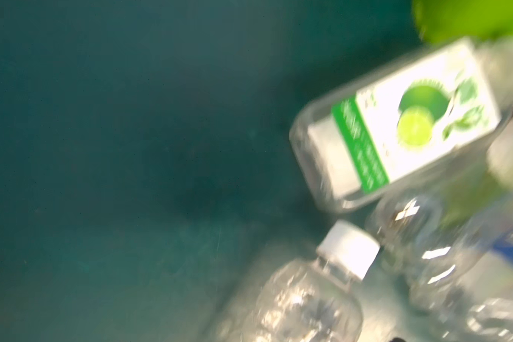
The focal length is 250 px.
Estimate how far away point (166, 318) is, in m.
0.184
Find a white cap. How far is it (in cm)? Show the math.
Pixel: (347, 246)
Edges: (340, 263), (360, 229)
Span in the image = √((360 - 340)² + (263 - 229)²) = 39 px
Actual span ≈ 2.2 cm
Distance = focal length · actual span / span in the image = 250 · 2.2 / 39 = 14.1 cm
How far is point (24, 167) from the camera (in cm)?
17.3
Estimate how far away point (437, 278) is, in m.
0.145
